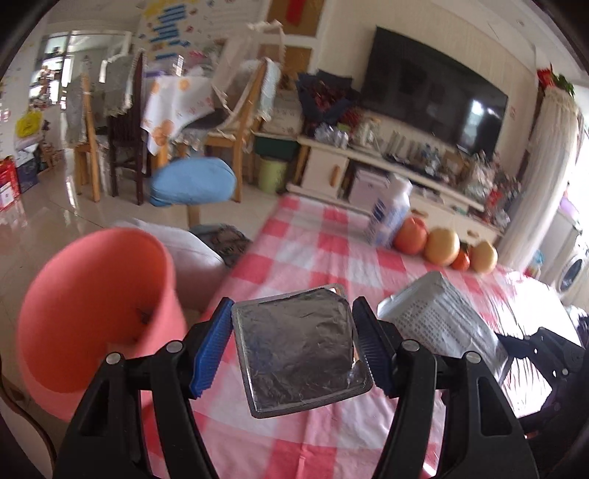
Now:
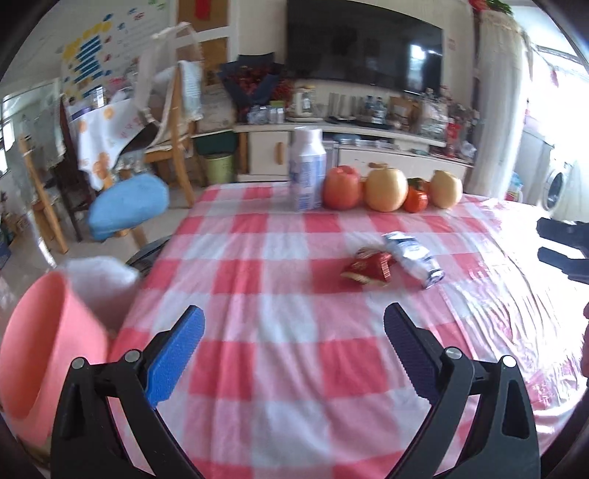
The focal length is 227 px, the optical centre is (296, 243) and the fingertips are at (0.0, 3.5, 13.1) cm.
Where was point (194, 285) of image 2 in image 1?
[289, 287]
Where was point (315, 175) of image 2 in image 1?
[396, 220]
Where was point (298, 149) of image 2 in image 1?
[391, 193]
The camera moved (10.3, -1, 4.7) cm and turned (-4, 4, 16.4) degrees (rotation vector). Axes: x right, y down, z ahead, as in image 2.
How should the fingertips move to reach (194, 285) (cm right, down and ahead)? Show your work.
Same point in image 1: (289, 287)
Lens distortion: too large to triangulate
Estimated depth ≈ 24.2 cm
Right of the camera ≈ -11.8 cm
Down from the camera ≈ 4.8 cm
Offset = (right, down, depth) − fingertips = (-11.8, 4.8, 24.2) − (0.0, 3.5, 13.1) = (-11.8, 1.3, 11.1) cm
If I closed now, would that point be between the fingertips? no
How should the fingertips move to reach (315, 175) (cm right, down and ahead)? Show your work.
Same point in image 1: (396, 220)
Lens distortion: too large to triangulate
Estimated depth ≈ 34.2 cm
Right of the camera ≈ 3.0 cm
Down from the camera ≈ -10.6 cm
Offset = (right, down, depth) − fingertips = (3.0, -10.6, 34.2) − (0.0, 3.5, 13.1) = (3.0, -14.1, 21.1) cm
If I closed now, would that point be between the fingertips? no
